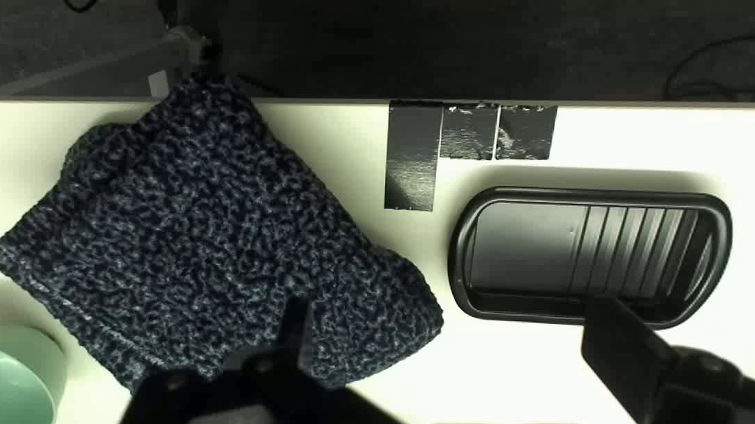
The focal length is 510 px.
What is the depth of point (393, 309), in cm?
43.8
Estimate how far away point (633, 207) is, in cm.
47.0
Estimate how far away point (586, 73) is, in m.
1.194
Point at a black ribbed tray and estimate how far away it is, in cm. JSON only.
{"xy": [525, 244], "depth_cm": 51.9}
